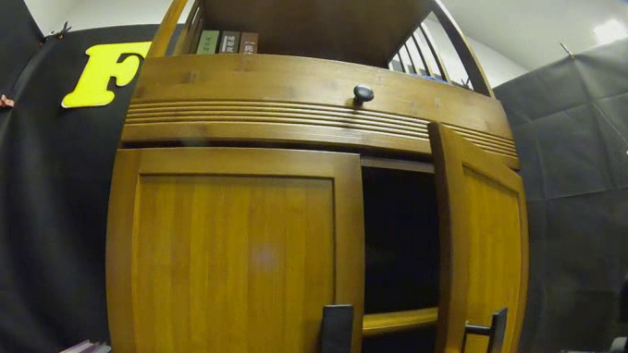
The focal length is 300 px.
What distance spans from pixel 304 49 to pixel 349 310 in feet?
2.776

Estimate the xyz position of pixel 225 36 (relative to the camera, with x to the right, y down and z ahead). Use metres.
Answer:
(-0.202, -0.409, 0.644)

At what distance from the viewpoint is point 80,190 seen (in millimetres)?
614

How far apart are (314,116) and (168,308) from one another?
0.971ft

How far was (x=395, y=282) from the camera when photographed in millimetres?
591

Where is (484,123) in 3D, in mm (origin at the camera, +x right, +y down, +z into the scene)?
(276, -109, 420)

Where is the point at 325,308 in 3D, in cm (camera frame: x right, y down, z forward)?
(1.3, 13.9, 25.2)

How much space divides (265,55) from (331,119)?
143 millimetres

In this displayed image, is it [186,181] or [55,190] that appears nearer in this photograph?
[186,181]

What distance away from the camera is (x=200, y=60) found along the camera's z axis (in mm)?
356

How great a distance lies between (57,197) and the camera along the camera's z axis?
58.4cm

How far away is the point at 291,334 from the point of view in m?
0.268

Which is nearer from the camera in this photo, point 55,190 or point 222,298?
point 222,298

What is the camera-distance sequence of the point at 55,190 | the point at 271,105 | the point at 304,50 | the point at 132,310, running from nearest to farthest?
the point at 132,310
the point at 271,105
the point at 55,190
the point at 304,50

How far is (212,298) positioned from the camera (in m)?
0.263

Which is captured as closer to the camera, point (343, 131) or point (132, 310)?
point (132, 310)

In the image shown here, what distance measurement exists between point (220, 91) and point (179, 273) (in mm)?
246

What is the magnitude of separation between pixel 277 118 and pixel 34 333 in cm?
91.1

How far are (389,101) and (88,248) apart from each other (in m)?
0.774

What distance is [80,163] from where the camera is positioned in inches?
25.00

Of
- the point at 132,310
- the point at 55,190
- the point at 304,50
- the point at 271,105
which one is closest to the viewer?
the point at 132,310

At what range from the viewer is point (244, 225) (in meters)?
0.293

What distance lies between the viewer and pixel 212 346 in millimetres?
246
